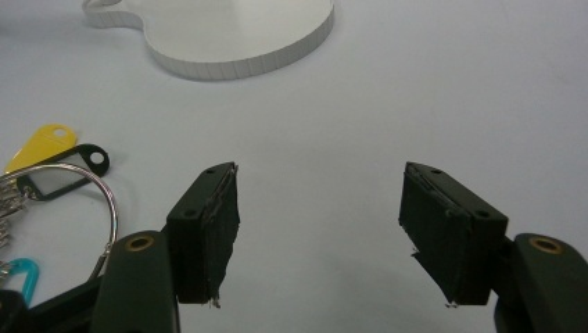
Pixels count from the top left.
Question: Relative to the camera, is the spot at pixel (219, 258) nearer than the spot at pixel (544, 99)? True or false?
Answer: true

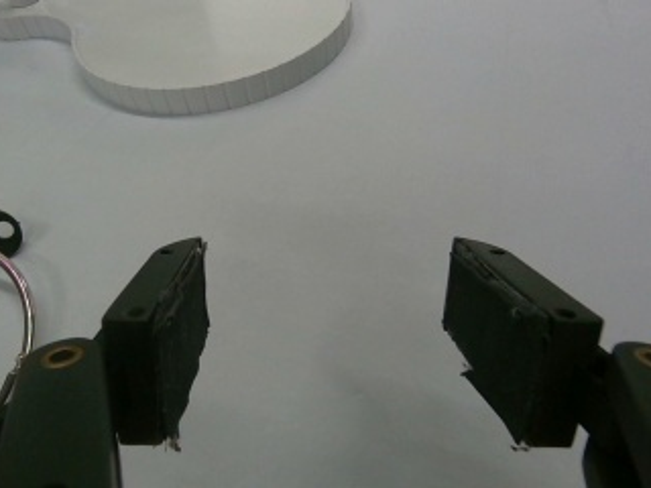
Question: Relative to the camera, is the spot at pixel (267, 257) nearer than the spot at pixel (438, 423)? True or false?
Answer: false

